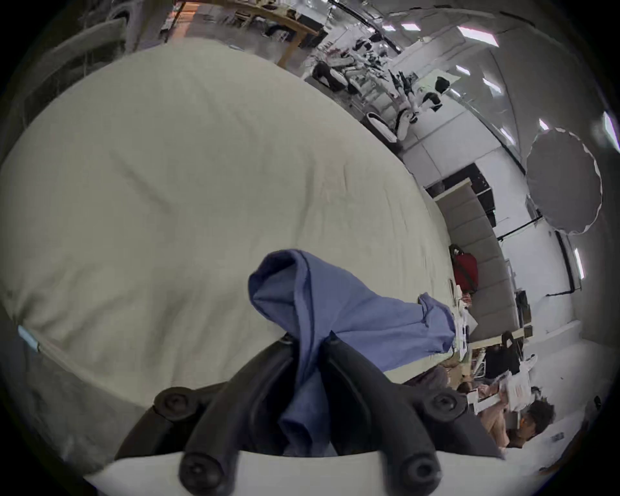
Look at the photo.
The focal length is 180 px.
**Question:** Along the viewing direction, how far away is the spot at pixel (231, 346) (centimetres)? Answer in a sentence.
**Answer:** It's 18.4 cm away.

**Question:** For this image, determine the depth of the spot at pixel (231, 182). Measure in centimetres. Tell me briefly.
**Answer:** Around 25.9 cm.

**Question:** what depth is the spot at pixel (375, 262) at
Measure in centimetres. Tell me briefly.
**Answer:** Depth: 39.8 cm.

